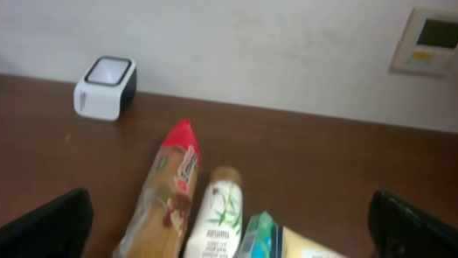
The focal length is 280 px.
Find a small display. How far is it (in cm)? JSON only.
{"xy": [437, 39], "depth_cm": 57.8}
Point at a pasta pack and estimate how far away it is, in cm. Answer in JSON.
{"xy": [166, 192], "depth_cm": 32.1}
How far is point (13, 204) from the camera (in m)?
0.356
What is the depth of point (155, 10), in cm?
59.3
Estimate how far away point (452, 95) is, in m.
0.637
